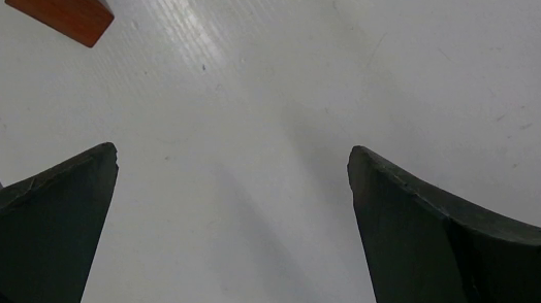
[request] Along the line the hand is pointing, how far ahead of the fingertips does the reddish wedge lie? Tell me briefly.
[reply] About 12.9 cm along the axis.
[request] how much do we shift the wrist sideways to center the fingers on the reddish wedge
Tell me briefly.
[reply] My estimate is 11.3 cm left.
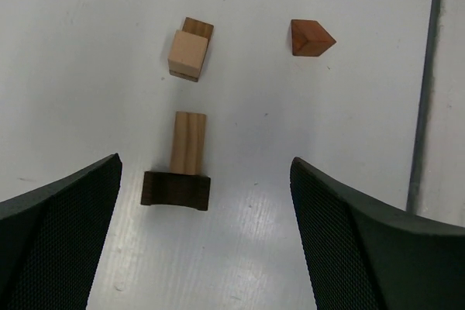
[request] Along the line the hand is pointing, how far ahead of the fingertips does the tan cube lie? Tell me briefly.
[reply] About 14.0 cm along the axis.
[request] how much do we shift the wrist sideways to center the fingers on the tan cube
Tell me briefly.
[reply] My estimate is 2.3 cm left.
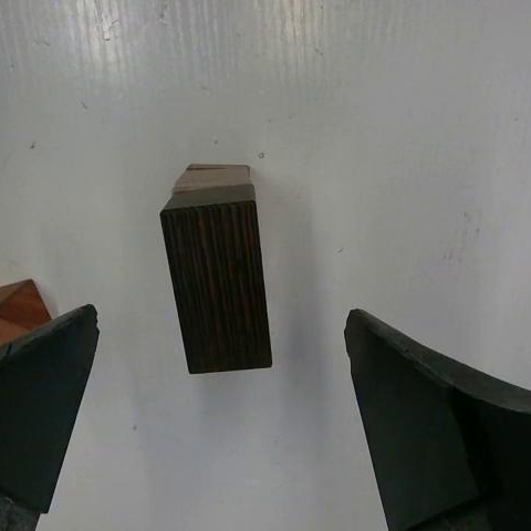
[request] Along the line the hand is pointing, how far ahead of the fingertips does the dark brown block lie? Tell me briefly.
[reply] About 0.5 cm along the axis.
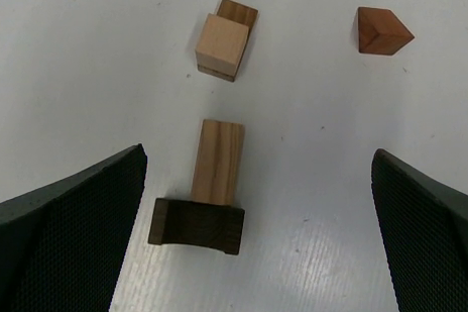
[request] Along the line the hand is pointing, how far ahead of the fingertips does the long tan block at (218, 161) lie? Tell me briefly.
[reply] About 7.0 cm along the axis.
